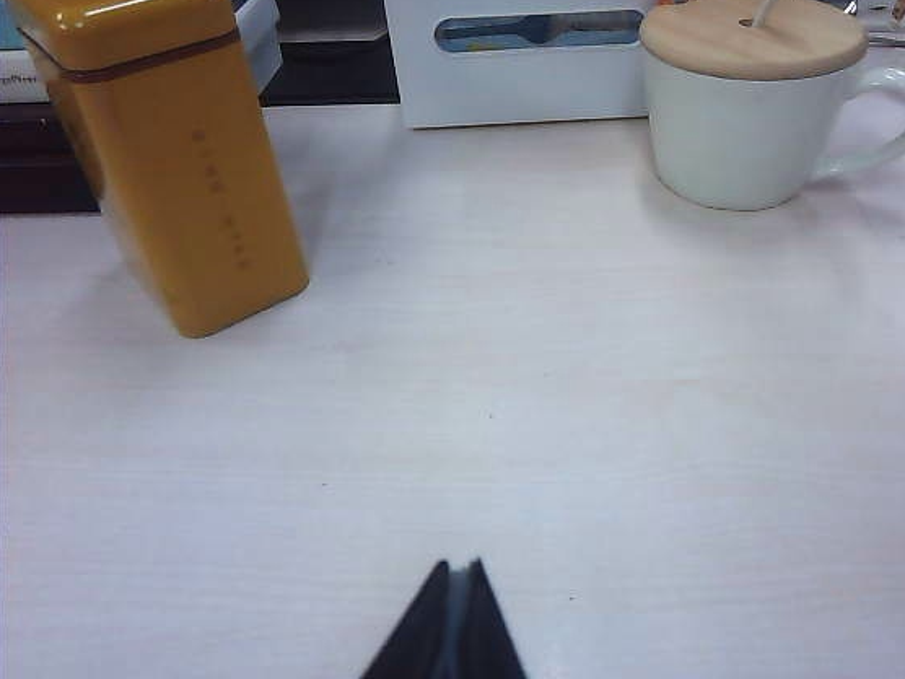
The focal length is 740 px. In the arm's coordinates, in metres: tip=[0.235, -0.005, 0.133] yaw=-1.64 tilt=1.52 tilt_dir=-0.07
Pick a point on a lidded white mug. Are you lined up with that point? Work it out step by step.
Lidded white mug: pixel (762, 100)
Where the gripper would land if lowered vertically: below the picture
Offset right in the picture ≈ 0.104 m
Offset up in the picture ≈ 0.255 m
Picture right, in the arm's axes = (cos(yaw), sin(yaw)) = (cos(-1.64), sin(-1.64)) = (-0.069, -0.998)
Picture up, in the arm's axes = (-sin(yaw), cos(yaw)) = (0.998, -0.069)
Move = offset right × picture right + offset up × picture up = 0.104 × (-0.069, -0.998) + 0.255 × (0.998, -0.069) = (0.247, -0.121) m
Goal = tip + move = (0.235, -0.005) + (0.247, -0.121) = (0.482, -0.126) m
Length of the move = √(0.247² + (-0.121)²) = 0.275 m
Lined up (within 0.02 m)? 0.275 ≥ 0.02, so no
